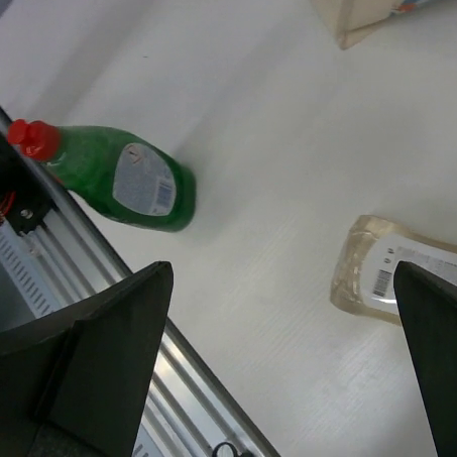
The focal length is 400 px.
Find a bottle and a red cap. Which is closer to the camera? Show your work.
Bottle: at (131, 182), depth ≈ 37.5 cm
Red cap: at (36, 138), depth ≈ 29.6 cm
Compare the depths: 29.6 < 37.5
Answer: red cap
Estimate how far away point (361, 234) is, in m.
0.36
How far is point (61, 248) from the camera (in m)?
0.53
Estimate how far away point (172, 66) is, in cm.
52.6
